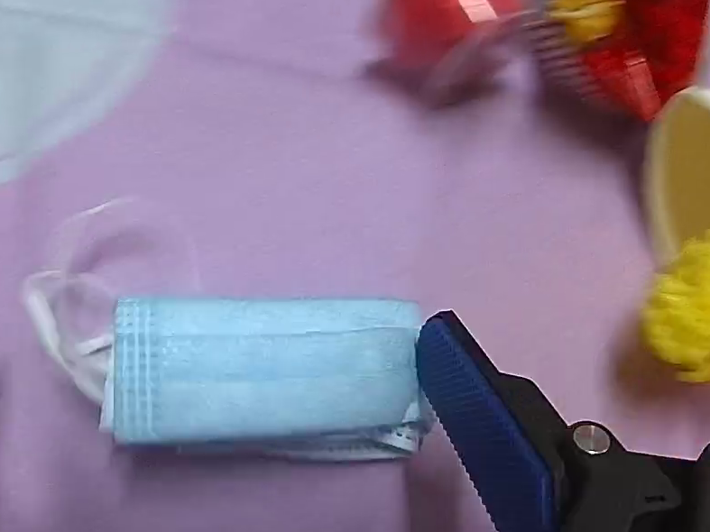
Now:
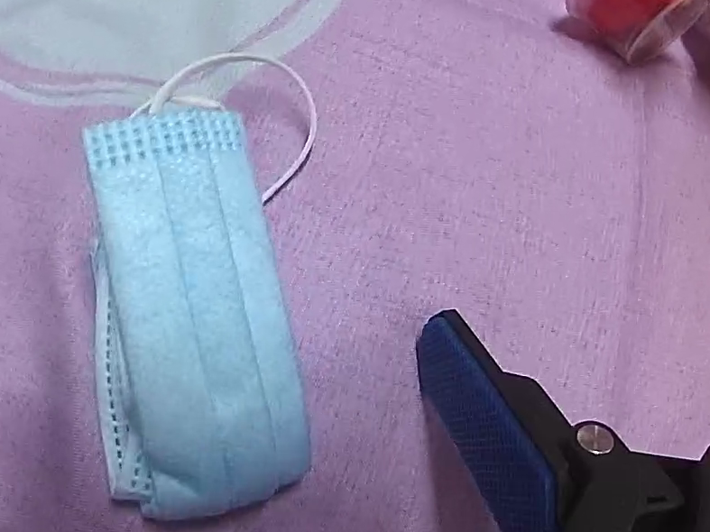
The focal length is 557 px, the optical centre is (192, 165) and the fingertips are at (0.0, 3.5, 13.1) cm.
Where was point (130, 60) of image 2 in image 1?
out of view
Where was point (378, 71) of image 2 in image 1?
[162, 139]
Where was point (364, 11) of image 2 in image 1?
[162, 80]
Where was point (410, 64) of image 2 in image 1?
[194, 130]
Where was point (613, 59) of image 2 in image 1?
[418, 104]
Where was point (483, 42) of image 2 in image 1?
[271, 101]
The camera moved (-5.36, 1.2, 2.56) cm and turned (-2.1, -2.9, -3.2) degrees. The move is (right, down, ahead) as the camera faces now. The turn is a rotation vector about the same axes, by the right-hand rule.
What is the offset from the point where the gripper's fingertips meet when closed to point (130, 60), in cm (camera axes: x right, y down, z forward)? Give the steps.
Match in image 1: out of view, so can't triangulate
Depth by eye ≈ 15.9 cm
Right of the camera = (x − centre x) × depth ÷ focal length = (130 − 192) × 15.9 ÷ 557 = -1.8 cm
Down from the camera = (y − centre y) × depth ÷ focal length = (60 − 165) × 15.9 ÷ 557 = -3.0 cm
From the fingertips = (right, down, depth) − fingertips = (-1.8, -3.0, 15.9) − (0.0, 3.5, 13.1) = (-1.8, -6.5, 2.8) cm
Between the fingers? no
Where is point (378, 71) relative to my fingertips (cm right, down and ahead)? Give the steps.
Match in image 1: (162, 139)
Lens distortion: small
Corrected for the turn = (162, 139) rotated by (2.1, 2.9, 3.2) degrees = (192, 118)
Shift in x = 192 − 378 = -186 px
Pixels from centre = 192 − 192 = 0 px
Depth = (focal length × move right − pixels from centre × move ahead) ÷ shift = (557 × (-5.36) − 0 × 2.56) ÷ (-186) = (-2985.52 − 0) ÷ (-186) = -2985.52 ÷ (-186) = 16.1 cm
Right of the camera ≈ 5.6 cm
Down from the camera ≈ -2.8 cm
From the fingertips = (right, down, depth) − fingertips = (5.6, -2.8, 16.1) − (0.0, 3.5, 13.1) = (5.6, -6.3, 3.0) cm
Between the fingers? no
